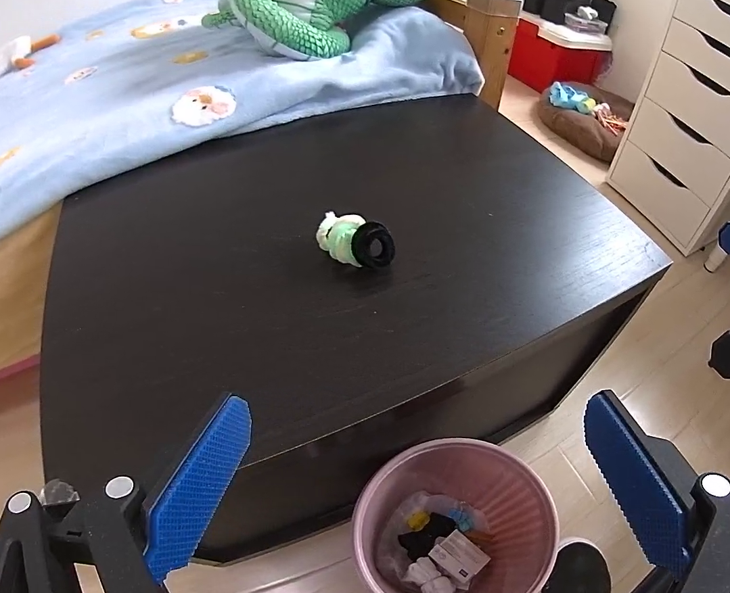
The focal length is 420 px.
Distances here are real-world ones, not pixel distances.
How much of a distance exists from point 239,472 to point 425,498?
0.36 meters

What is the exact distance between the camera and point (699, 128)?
28.02 inches

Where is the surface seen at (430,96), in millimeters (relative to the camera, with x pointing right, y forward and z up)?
(89, 547, 289)

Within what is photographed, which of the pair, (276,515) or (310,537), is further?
(310,537)

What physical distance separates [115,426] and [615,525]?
689 millimetres

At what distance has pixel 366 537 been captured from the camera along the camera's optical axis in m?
0.39

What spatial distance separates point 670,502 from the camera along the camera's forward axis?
5.8 centimetres

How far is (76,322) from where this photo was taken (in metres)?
0.30

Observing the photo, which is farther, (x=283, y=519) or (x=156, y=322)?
(x=283, y=519)

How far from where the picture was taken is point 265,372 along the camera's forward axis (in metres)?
0.28

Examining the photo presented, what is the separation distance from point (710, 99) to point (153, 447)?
1.18m

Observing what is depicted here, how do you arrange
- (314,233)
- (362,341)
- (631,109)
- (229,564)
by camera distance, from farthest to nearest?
(631,109) > (229,564) > (314,233) > (362,341)

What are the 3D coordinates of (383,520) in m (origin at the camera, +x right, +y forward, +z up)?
(0.018, 0.498, -0.298)

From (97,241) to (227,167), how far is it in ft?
0.54

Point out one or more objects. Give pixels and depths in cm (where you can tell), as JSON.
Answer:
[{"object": "black ring", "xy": [356, 248]}, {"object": "dark table", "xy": [209, 314], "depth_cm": 30.5}, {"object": "pink bin", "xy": [520, 475], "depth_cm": 39.7}, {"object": "bed", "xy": [74, 96]}]

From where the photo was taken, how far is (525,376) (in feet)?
1.38

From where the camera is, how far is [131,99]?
50.4 centimetres

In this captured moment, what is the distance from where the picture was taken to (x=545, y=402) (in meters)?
0.60
